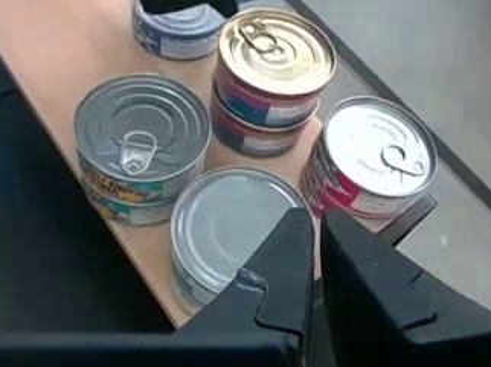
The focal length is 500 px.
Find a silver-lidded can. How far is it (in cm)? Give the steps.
Pixel: (369, 168)
Opposite edges: (312, 152), (435, 163)
Size in pixels = sqrt((435 - 312)^2 + (163 - 152)^2) = 123 px
Actual size ≈ 8.8 cm
Depth = focal length * actual size / size in pixels = 500 * 8.8 / 123 = 35.8 cm
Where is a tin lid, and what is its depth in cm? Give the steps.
Pixel: (275, 47)
Opposite edges: (222, 35), (334, 68)
Size in pixels = sqrt((334 - 222)^2 + (68 - 35)^2) = 117 px
Actual size ≈ 8.4 cm
Depth = focal length * actual size / size in pixels = 500 * 8.4 / 117 = 35.9 cm
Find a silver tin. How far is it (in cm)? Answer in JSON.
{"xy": [235, 204], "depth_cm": 29.8}
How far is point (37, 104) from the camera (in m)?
0.384
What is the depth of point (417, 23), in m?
2.225
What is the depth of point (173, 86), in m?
0.343
